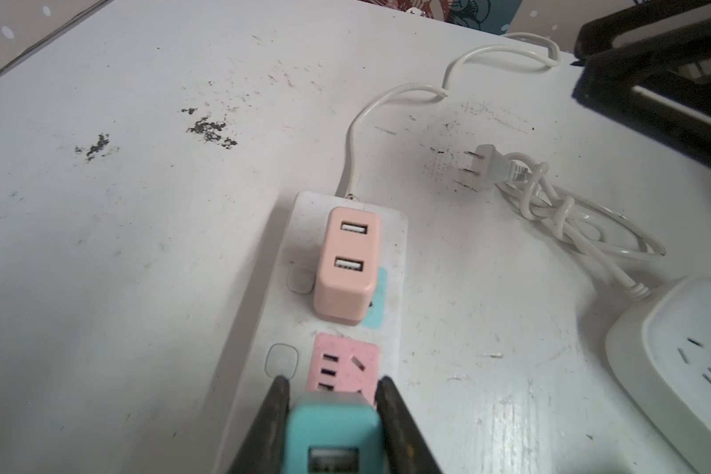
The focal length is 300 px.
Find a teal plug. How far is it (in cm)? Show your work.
Pixel: (335, 438)
Endpoints: (285, 441), (383, 441)
Size in the image = 383 - 285 = 98 px
True size: about 2.4 cm
Depth = focal length * true size / size in the image = 300 * 2.4 / 98 = 7.3 cm
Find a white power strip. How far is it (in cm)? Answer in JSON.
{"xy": [683, 342], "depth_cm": 16.9}
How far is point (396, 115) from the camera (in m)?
0.30
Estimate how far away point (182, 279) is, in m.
0.20
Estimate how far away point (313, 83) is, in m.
0.31
